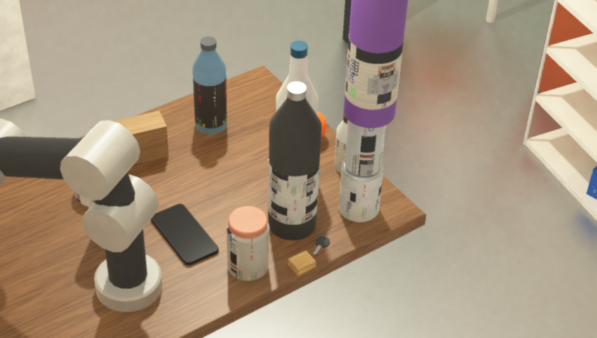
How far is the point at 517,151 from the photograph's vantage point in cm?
315.1

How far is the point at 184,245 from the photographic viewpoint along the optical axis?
193.5 cm

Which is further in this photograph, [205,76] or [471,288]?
[471,288]

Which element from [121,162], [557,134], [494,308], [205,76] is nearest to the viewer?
[121,162]

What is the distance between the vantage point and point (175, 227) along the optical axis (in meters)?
1.97

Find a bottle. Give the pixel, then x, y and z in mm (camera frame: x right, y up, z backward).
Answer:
(210, 89), at (-168, 152, -2094)

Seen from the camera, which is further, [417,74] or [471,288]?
[417,74]

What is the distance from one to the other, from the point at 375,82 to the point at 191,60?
5.668 ft

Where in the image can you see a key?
(321, 243)

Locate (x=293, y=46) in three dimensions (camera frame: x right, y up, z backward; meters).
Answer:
(-0.008, 0.209, -1.885)

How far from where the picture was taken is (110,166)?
1.65 metres

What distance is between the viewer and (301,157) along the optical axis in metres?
1.83

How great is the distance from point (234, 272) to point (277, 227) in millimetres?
127

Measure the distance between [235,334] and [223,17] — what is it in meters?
1.32

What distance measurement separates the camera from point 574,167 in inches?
121.42

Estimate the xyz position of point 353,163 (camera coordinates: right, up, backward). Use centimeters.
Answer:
(9.5, 1.0, -191.4)

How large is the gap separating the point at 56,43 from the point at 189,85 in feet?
1.56

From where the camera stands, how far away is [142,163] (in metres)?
2.10

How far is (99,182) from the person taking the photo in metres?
1.65
